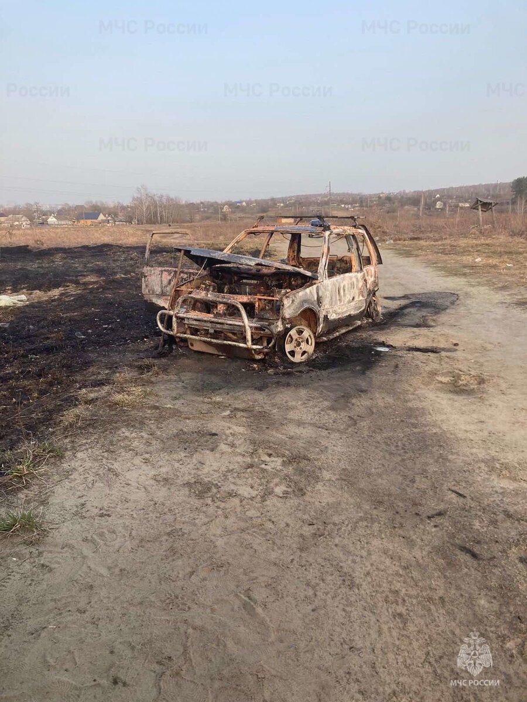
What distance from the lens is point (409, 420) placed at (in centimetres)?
462

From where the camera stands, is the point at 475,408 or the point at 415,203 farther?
the point at 415,203

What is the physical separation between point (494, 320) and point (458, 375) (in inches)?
129

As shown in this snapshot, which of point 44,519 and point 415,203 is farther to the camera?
point 415,203

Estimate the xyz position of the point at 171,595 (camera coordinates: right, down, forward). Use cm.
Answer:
(-48, 127, 252)

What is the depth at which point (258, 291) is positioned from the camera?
23.3ft

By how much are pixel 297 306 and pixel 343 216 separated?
265 cm

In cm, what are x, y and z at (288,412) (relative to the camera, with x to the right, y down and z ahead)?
(25, 61, 484)

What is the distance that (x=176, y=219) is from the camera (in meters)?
62.5

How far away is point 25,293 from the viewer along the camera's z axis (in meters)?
12.7

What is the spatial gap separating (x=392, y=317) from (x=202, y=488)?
6.54m

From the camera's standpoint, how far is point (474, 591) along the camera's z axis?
255cm

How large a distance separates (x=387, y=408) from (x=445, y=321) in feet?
14.1

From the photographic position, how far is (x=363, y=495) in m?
3.41

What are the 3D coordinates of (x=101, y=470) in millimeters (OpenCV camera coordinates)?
(-1240, 913, 3707)

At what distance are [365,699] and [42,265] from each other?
1935cm

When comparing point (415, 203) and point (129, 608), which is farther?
point (415, 203)

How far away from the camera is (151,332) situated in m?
8.24

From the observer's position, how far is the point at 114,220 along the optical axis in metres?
69.9

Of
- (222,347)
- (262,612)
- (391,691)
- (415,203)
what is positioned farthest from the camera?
(415,203)

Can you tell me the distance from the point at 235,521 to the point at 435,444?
1952mm

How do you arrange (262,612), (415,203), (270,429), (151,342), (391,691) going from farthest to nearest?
(415,203)
(151,342)
(270,429)
(262,612)
(391,691)

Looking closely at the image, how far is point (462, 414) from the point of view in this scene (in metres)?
4.70
